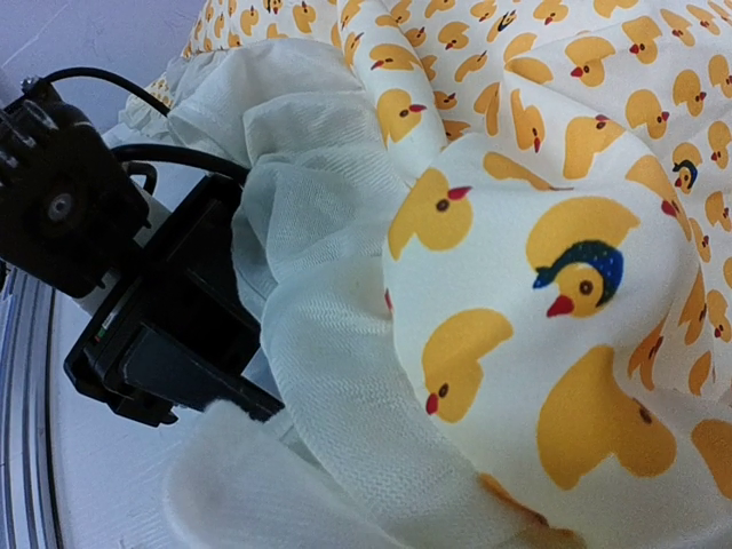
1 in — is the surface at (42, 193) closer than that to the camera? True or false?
False
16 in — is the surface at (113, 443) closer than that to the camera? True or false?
True
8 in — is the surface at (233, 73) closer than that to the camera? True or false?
True
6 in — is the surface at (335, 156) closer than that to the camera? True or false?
True
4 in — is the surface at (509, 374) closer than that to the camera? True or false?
True
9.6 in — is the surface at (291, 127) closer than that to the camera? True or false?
True
